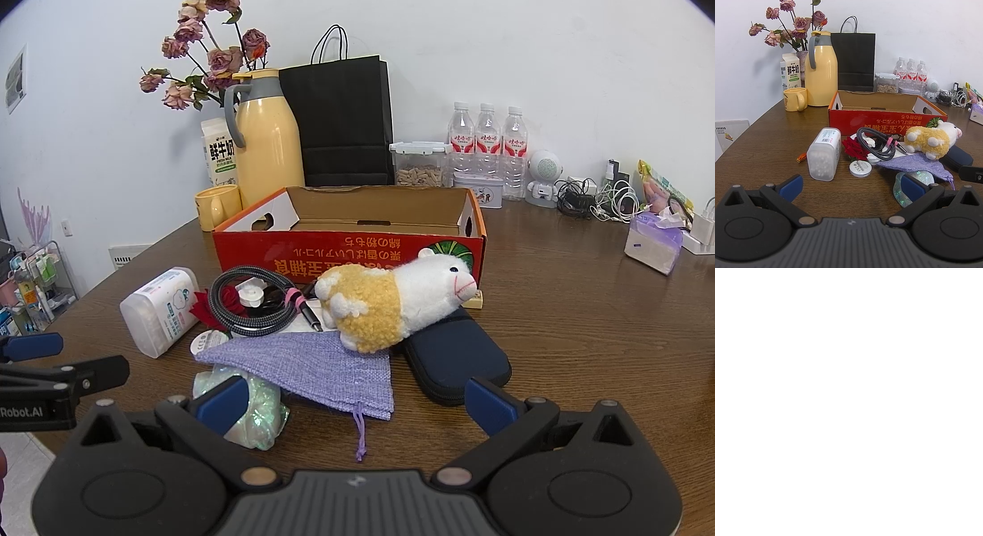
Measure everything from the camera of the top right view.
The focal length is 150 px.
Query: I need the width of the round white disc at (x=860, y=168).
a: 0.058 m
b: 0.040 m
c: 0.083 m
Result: b: 0.040 m
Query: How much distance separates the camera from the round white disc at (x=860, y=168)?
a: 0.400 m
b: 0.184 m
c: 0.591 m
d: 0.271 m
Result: d: 0.271 m
